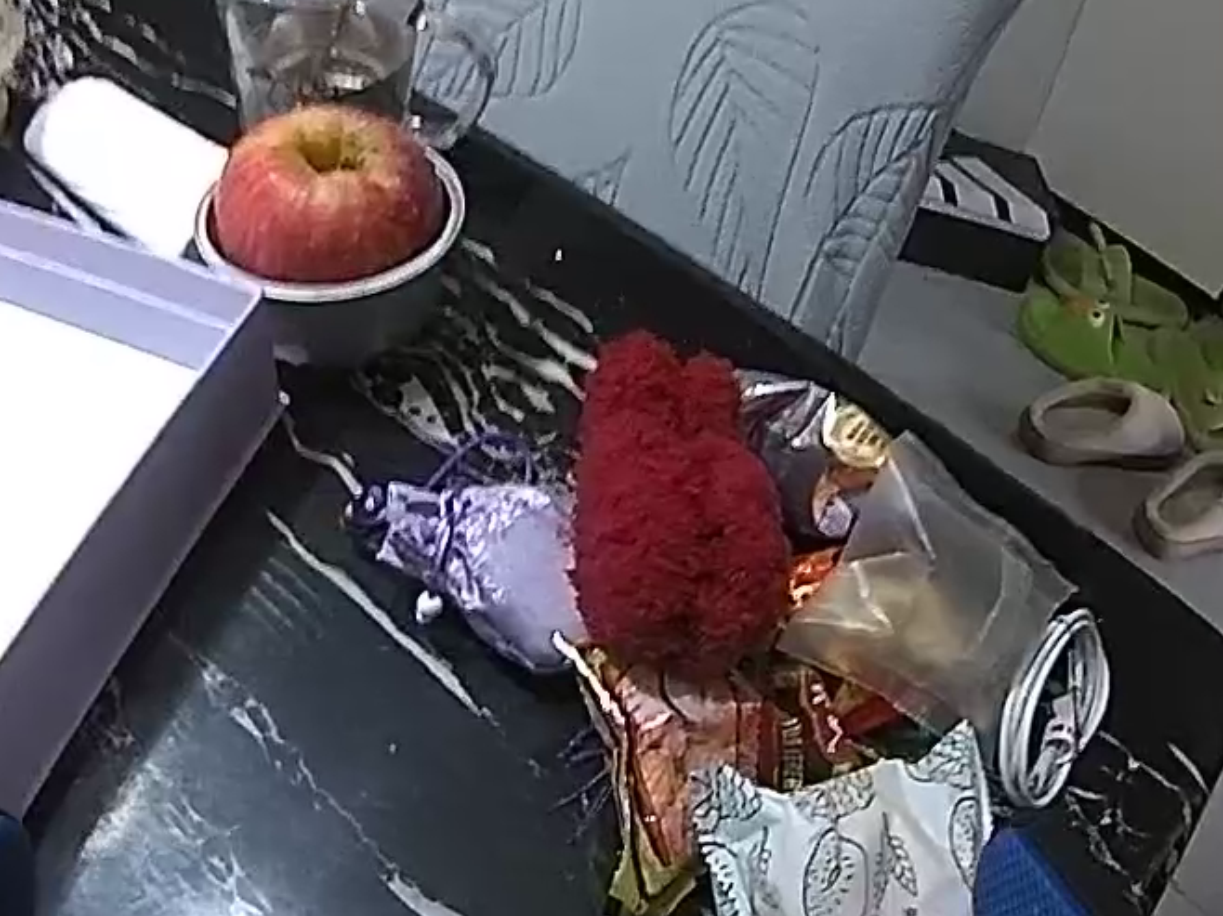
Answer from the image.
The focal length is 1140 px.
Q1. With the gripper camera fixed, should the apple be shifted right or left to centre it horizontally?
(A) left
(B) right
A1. B

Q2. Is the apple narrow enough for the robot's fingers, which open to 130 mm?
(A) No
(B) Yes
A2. B

